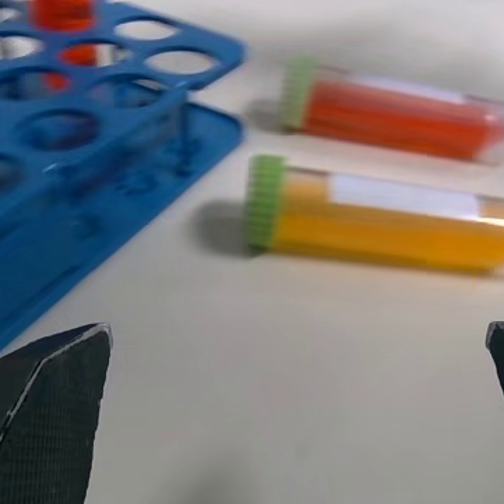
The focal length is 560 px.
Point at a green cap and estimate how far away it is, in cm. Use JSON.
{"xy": [268, 169], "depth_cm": 19.9}
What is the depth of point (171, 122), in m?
0.227
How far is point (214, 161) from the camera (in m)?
0.250
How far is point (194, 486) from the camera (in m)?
0.147
